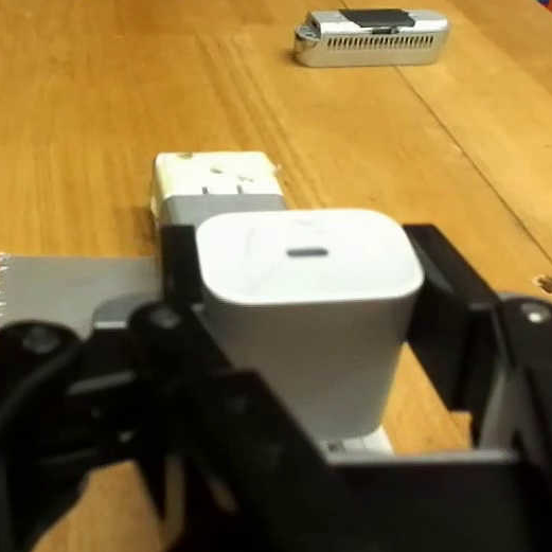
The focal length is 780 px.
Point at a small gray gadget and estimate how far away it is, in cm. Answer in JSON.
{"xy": [352, 36], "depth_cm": 42.1}
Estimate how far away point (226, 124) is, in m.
0.371
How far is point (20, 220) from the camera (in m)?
0.299
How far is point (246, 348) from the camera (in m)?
0.148
